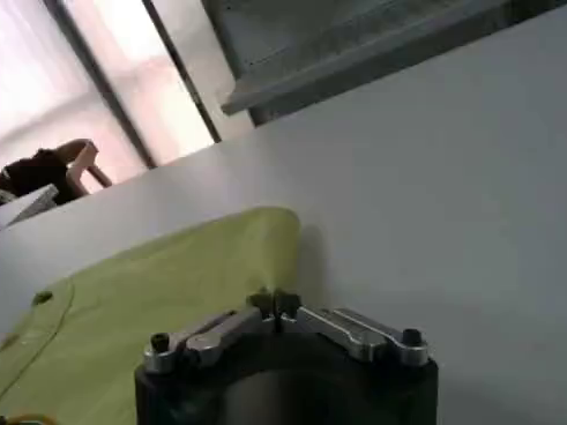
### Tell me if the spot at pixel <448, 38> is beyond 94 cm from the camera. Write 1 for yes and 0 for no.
1

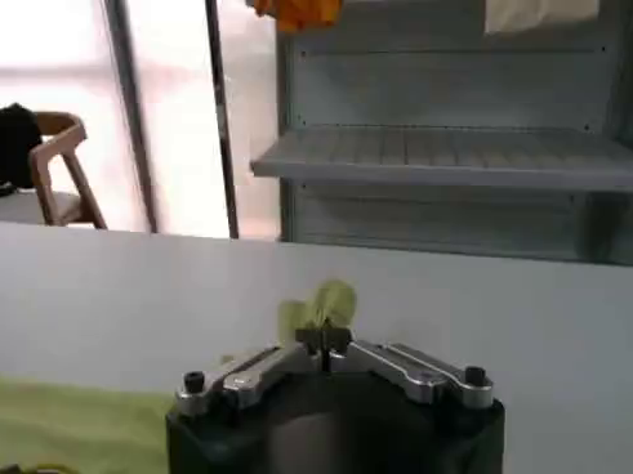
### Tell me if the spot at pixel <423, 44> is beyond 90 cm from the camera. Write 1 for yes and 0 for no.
1

